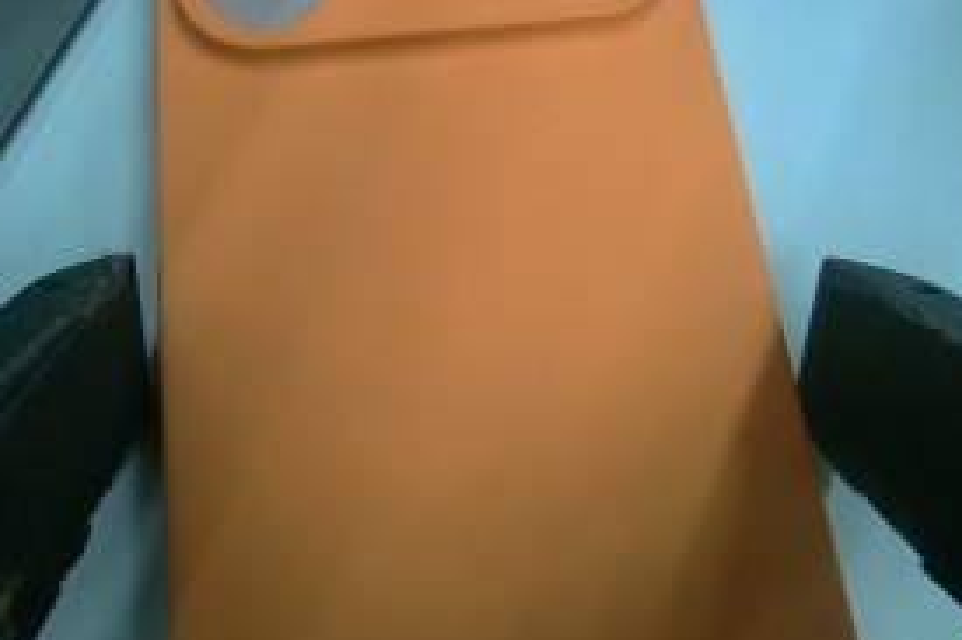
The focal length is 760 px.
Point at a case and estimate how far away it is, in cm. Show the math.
Pixel: (453, 316)
Opposite edges: (162, 244), (760, 244)
Size in pixels = 760 - 162 = 598 px
Real size ≈ 6.9 cm
Distance = focal length * real size / size in pixels = 760 * 6.9 / 598 = 8.8 cm
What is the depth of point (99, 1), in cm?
11.8
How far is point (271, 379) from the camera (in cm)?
8.3
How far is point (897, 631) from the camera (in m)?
0.093
